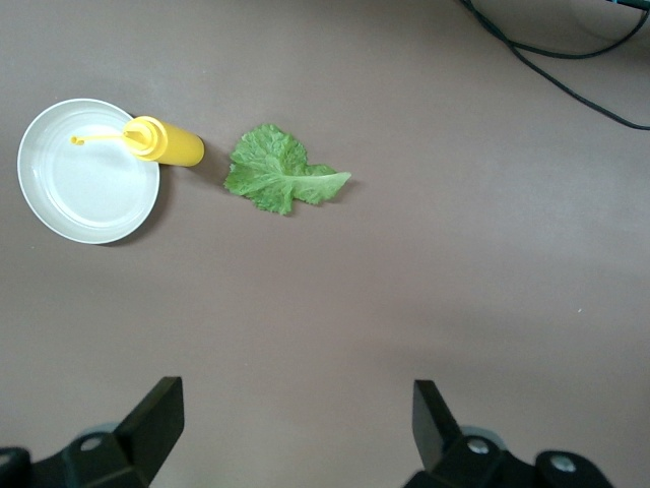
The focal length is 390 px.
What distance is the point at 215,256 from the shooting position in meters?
0.583

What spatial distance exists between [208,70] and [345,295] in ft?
1.230

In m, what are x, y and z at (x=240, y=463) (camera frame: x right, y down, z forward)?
(-0.141, 0.351, 0.630)

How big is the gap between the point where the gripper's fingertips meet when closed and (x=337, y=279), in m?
0.423

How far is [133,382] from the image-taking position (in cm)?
61.2

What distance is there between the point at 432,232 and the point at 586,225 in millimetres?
226

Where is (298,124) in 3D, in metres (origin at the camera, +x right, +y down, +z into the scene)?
(-0.042, -0.171, 0.555)

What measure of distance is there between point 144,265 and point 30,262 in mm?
174

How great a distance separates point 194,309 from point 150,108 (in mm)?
299

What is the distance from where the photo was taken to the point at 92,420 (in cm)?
62.1

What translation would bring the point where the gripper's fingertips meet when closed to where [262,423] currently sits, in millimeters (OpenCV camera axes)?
(-92, 222, 456)

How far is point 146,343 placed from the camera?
1.978 ft

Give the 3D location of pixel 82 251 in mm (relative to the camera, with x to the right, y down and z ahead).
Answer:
(-367, 9, 584)

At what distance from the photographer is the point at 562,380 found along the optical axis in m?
0.602

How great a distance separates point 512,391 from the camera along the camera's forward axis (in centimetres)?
60.6

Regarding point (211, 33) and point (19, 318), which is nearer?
point (211, 33)

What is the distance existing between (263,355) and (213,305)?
0.353 ft

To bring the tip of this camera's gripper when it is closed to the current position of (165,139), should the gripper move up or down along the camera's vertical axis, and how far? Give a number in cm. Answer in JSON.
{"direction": "up", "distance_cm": 17.6}

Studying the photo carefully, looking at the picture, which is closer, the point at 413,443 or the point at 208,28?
the point at 208,28

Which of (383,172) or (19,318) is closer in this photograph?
(383,172)

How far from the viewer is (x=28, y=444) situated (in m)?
0.627

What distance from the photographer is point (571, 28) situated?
1.748 feet

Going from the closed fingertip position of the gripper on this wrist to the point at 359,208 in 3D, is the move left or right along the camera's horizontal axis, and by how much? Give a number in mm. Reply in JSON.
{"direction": "right", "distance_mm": 56}

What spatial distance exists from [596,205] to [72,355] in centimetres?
82.2

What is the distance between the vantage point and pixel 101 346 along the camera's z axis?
0.604 m
